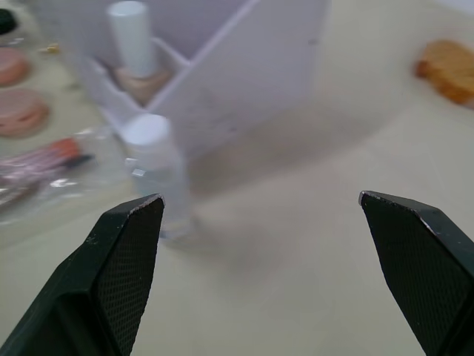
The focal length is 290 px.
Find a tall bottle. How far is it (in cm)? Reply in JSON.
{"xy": [157, 163], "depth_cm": 14.5}
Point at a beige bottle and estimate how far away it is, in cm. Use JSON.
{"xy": [142, 77], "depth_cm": 20.8}
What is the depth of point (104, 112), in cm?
28.0
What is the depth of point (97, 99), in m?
0.280
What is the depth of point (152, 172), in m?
0.149
